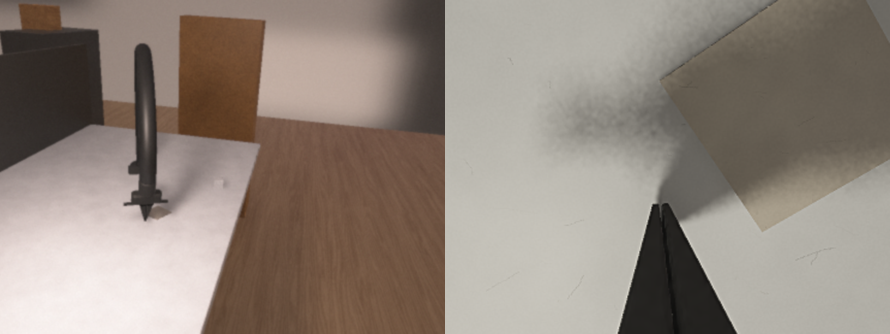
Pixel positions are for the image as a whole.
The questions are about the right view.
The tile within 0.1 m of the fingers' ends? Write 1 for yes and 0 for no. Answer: 1
